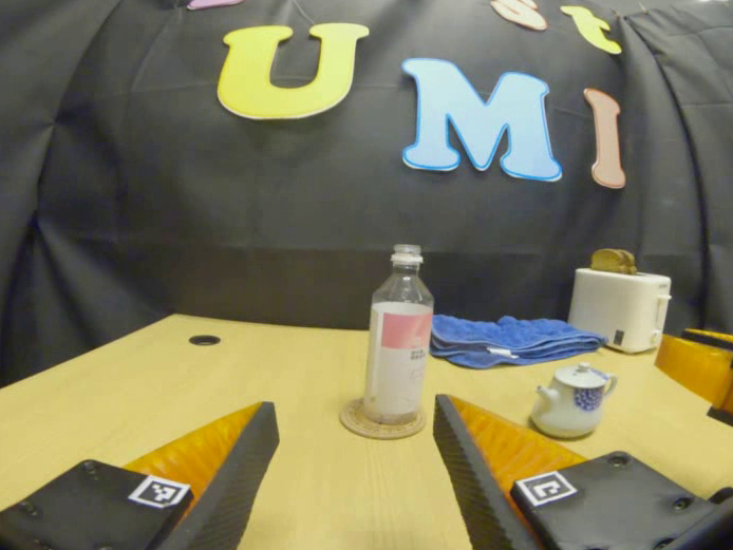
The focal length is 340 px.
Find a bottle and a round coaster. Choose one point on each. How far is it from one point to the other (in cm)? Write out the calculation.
Bottle: at (401, 301), depth ≈ 30.4 cm
Round coaster: at (354, 419), depth ≈ 32.5 cm
Difference in the image plane ≈ 15.8 cm
Depth difference = 32.5 − 30.4 = 2.1 cm
Distance = √(difference in the image plane² + depth difference²) = √(15.8² + 2.1²) = 15.9 cm
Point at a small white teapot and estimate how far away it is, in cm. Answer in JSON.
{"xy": [565, 414], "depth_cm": 25.0}
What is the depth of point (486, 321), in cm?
67.6
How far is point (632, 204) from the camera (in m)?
0.688
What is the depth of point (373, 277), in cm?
66.6
